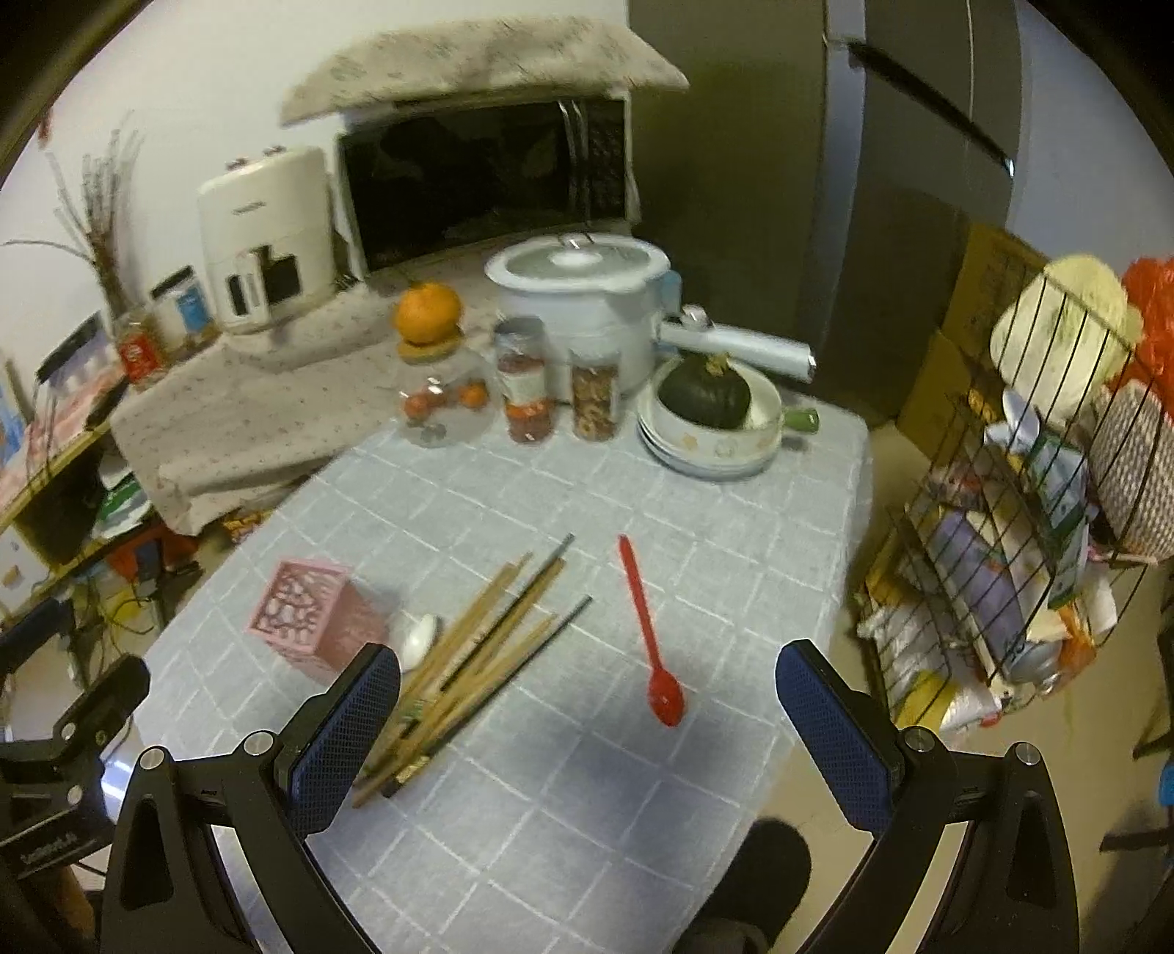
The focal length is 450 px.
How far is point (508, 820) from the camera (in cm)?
27.5
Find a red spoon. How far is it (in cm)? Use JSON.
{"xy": [666, 697], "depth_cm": 33.7}
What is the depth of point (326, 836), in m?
0.25
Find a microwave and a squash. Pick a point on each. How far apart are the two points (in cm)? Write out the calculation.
Microwave: pixel (434, 180), depth ≈ 48.6 cm
Squash: pixel (703, 389), depth ≈ 44.4 cm
Difference in the image plane ≈ 48.5 cm
Depth difference = 48.6 - 44.4 = 4.2 cm
Straight-line distance = √(difference in the image plane² + depth difference²) = √(48.5² + 4.2²) = 48.7 cm
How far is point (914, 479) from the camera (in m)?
0.85
